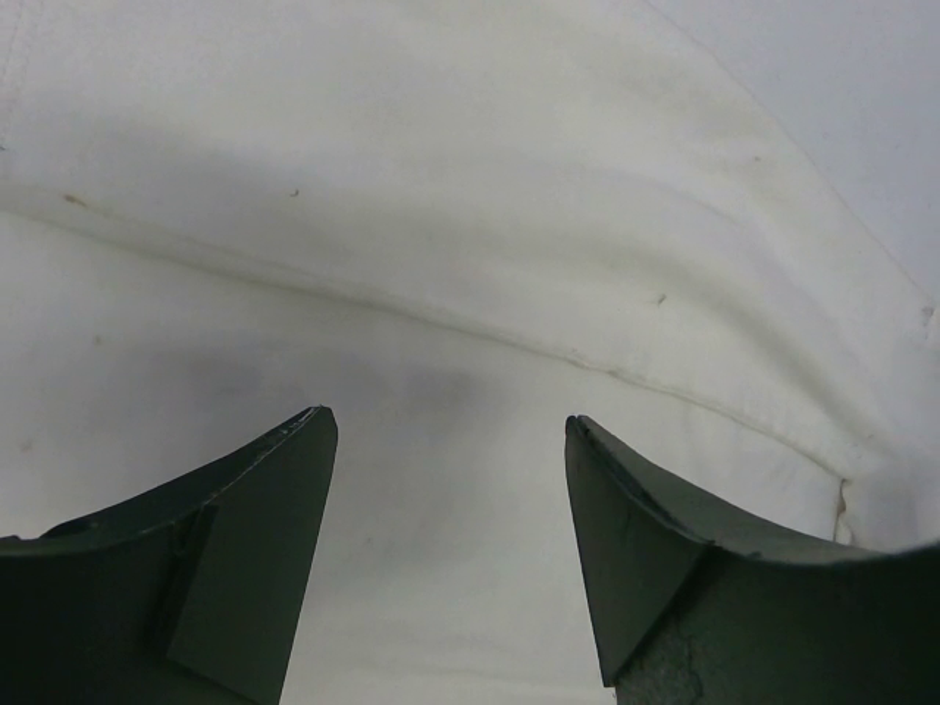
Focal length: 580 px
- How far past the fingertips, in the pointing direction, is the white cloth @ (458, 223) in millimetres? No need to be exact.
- 69 mm
